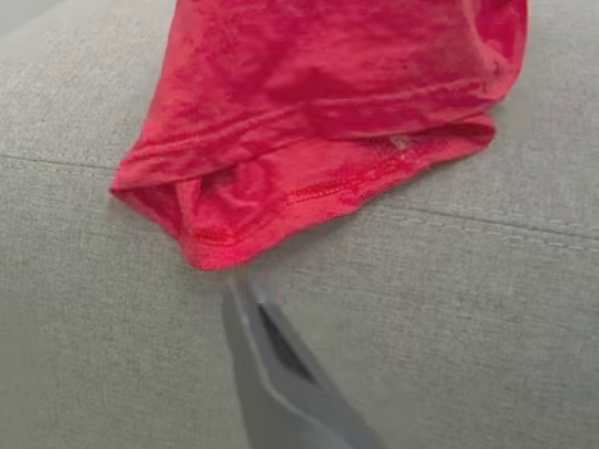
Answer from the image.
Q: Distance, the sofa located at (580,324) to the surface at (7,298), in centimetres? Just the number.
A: 24.3
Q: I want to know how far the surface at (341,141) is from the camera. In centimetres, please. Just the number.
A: 27.4
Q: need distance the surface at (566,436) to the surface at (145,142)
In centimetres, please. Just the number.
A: 19.8
